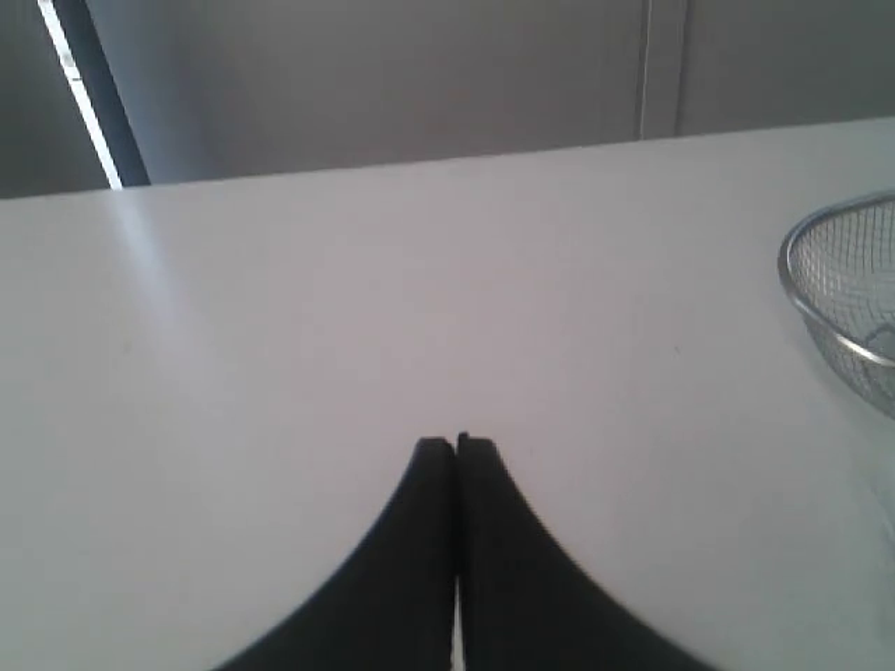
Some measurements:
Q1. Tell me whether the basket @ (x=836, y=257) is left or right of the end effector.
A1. right

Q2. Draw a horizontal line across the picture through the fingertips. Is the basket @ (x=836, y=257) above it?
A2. yes

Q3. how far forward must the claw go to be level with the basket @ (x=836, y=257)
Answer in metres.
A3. 0.312

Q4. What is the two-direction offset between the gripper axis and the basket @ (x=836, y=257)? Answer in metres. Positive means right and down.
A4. 0.241, 0.052

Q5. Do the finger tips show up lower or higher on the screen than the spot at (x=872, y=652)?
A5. higher

